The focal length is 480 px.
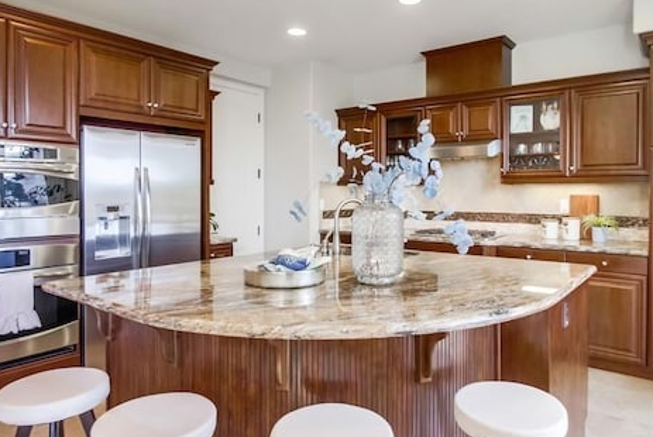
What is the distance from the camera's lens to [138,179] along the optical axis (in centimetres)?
352

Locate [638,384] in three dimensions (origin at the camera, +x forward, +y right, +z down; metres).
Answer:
(3.18, 2.09, 1.11)

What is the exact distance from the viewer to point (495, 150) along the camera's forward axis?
202 cm

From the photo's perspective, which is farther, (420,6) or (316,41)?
(316,41)

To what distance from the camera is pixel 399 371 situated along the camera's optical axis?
1.62 meters

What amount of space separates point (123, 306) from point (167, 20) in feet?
9.97

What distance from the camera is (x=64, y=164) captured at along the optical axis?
10.3 feet

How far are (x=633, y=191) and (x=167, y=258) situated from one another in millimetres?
3681

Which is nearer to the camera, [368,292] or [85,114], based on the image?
[368,292]

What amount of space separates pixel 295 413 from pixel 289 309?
29 cm

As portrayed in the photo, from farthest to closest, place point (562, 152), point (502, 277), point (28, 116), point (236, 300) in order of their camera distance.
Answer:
point (562, 152)
point (28, 116)
point (502, 277)
point (236, 300)

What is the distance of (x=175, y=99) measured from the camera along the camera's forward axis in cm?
379

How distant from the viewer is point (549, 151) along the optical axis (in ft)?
12.8

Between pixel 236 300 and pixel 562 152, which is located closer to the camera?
pixel 236 300

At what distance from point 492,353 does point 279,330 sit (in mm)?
1036

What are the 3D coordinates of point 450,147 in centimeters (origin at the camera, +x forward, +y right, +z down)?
(442, 116, -66)

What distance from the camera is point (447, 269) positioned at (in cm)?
218

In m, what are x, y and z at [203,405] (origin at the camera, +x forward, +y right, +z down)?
(1.46, -0.36, 0.56)

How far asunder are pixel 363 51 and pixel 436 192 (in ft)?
10.3

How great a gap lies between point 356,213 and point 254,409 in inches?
30.5

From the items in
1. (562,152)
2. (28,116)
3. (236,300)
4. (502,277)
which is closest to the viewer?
(236,300)

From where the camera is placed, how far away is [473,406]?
143cm

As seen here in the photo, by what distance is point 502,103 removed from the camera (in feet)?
13.3
